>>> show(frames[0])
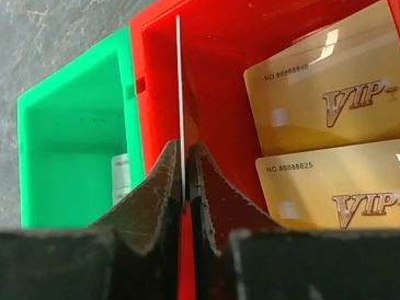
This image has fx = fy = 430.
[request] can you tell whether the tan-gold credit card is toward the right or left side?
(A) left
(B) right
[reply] B
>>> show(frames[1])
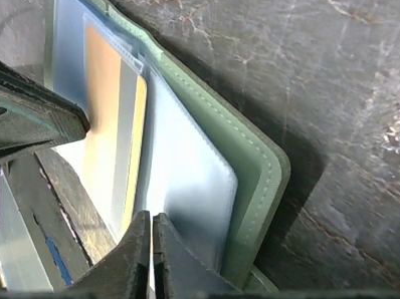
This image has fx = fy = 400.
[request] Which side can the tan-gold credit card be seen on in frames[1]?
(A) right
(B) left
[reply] B
